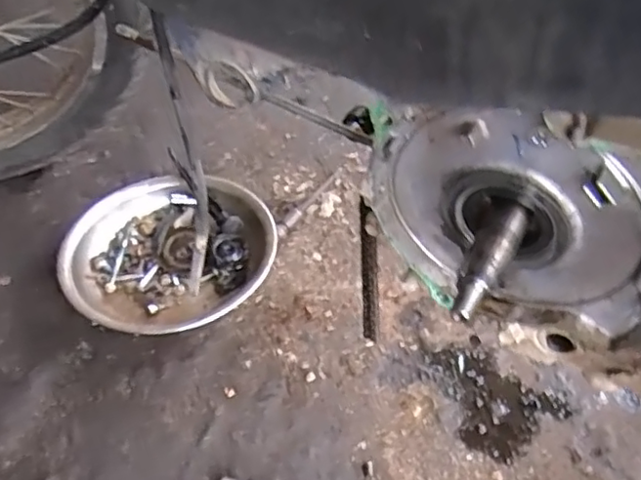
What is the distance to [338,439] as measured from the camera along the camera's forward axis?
0.545 meters

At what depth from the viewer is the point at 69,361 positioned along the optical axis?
0.621m

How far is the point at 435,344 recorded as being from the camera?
593 millimetres

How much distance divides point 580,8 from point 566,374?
0.477m

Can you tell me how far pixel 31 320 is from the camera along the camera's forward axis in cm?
65.0

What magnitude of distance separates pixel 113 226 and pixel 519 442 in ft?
1.536

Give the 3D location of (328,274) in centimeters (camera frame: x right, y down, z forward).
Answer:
(0.9, 3.6, 65.1)

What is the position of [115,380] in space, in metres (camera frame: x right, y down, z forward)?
(-0.191, 0.133, 0.599)

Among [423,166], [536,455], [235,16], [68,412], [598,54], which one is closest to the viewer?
[598,54]

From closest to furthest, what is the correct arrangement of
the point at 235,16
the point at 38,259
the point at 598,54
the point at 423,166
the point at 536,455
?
the point at 598,54
the point at 235,16
the point at 423,166
the point at 536,455
the point at 38,259

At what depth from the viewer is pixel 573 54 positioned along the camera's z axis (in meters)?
0.159

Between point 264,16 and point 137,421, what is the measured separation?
457 mm

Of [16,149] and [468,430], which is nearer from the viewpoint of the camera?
[468,430]

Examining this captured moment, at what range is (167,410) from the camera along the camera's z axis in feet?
1.877

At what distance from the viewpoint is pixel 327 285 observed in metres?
0.644

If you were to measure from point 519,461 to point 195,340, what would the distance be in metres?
0.320

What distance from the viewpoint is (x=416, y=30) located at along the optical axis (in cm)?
18.0

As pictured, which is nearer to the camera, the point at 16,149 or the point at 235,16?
the point at 235,16

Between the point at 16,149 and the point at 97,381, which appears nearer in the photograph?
the point at 97,381

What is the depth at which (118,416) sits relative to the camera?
572 mm

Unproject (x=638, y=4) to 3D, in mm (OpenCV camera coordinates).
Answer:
(75, -56, 144)

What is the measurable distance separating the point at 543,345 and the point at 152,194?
51.4 cm

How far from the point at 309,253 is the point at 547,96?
510mm
